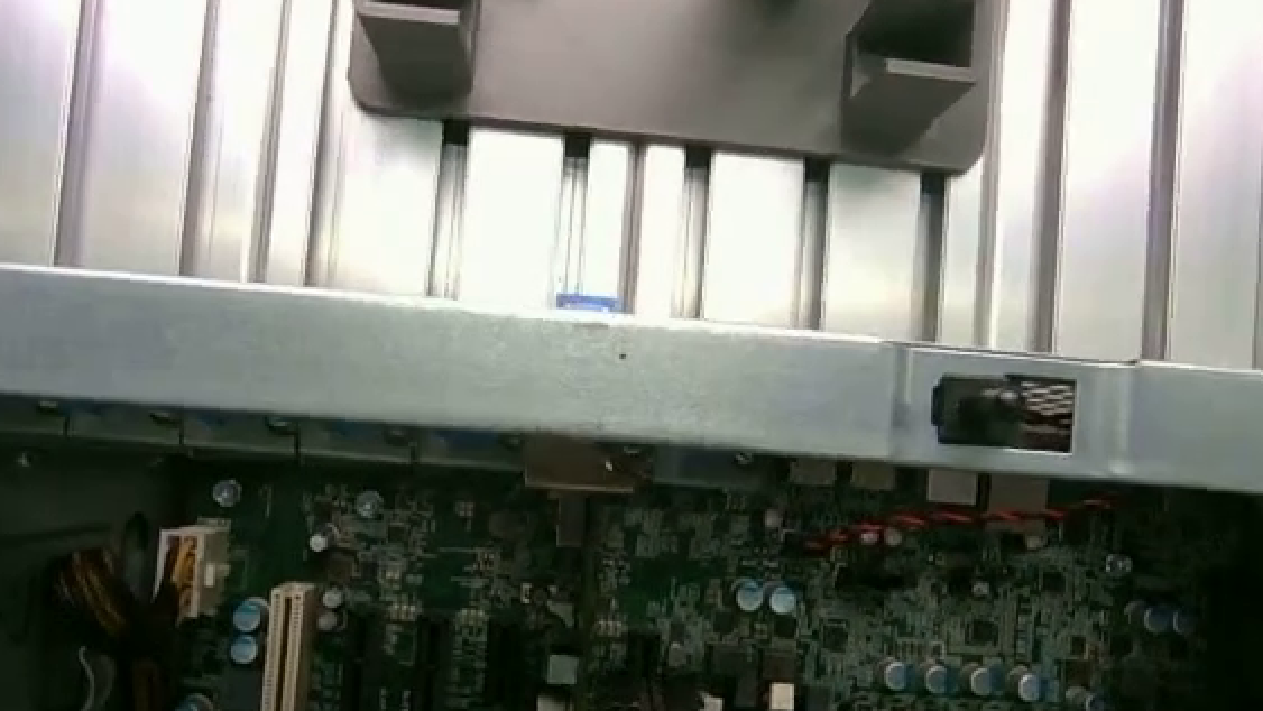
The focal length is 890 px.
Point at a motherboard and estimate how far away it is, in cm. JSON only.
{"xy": [833, 626], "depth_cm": 26.6}
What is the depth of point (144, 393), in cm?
11.3
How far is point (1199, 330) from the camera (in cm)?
29.5
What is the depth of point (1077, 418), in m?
0.119
